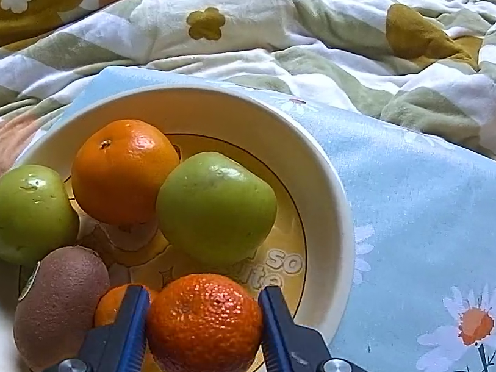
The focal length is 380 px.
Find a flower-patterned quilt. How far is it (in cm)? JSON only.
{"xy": [333, 5], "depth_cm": 52.7}
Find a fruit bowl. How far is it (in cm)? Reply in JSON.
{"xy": [306, 256], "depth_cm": 17.5}
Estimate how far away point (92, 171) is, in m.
0.176
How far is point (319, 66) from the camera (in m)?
0.486
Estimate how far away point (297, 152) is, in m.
0.182
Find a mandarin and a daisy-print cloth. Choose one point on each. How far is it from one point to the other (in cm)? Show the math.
Mandarin: at (119, 168), depth ~ 17.2 cm
Daisy-print cloth: at (455, 231), depth ~ 17.2 cm
Gap in the image plane ~ 18.1 cm
Depth gap = 17.2 - 17.2 = 0.0 cm
Total distance = sqrt(gap in the image plane**2 + depth gap**2) = sqrt(18.1**2 + 0.0**2) = 18.1 cm
